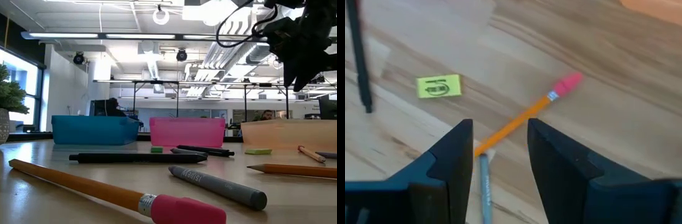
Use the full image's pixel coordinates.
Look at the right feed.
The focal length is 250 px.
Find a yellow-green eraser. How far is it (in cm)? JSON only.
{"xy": [439, 86], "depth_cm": 24.4}
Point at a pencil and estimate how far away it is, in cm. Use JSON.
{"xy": [519, 121], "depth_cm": 23.0}
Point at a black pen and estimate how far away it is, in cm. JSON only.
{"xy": [357, 45], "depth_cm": 26.5}
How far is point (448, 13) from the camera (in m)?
0.238
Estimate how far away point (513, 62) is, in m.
0.227
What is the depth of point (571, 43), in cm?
21.1
